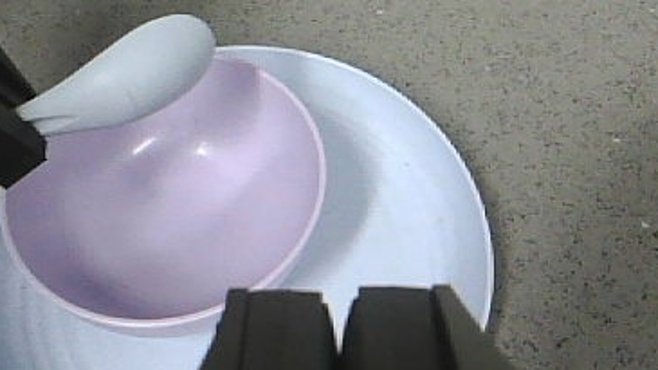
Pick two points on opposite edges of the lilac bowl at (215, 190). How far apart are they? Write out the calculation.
Physical size: about 12.5 cm
Opposite edges: (32, 279), (319, 140)
Apparent size = sqrt((319 - 32)^2 + (279 - 140)^2) = 319 px
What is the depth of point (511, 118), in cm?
46.0
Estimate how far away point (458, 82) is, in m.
0.474
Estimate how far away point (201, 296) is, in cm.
38.2
